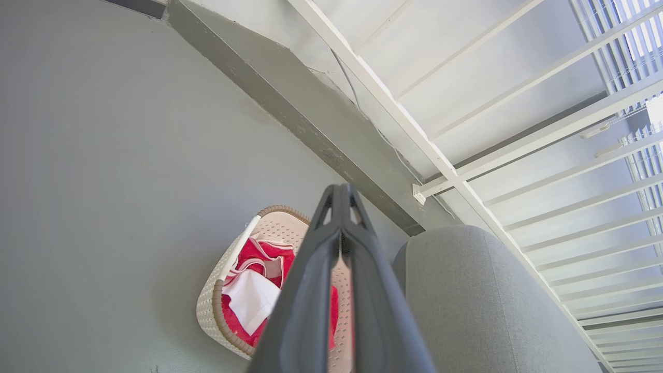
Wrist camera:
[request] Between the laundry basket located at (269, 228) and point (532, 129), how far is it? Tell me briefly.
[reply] roughly 101.9 cm
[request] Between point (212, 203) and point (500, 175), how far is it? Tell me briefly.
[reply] roughly 113.8 cm
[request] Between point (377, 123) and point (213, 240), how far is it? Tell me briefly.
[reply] roughly 81.0 cm
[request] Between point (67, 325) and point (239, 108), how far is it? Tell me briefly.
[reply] roughly 54.6 cm
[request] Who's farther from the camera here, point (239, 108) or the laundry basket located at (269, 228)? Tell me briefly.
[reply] Point (239, 108) is the farther one.
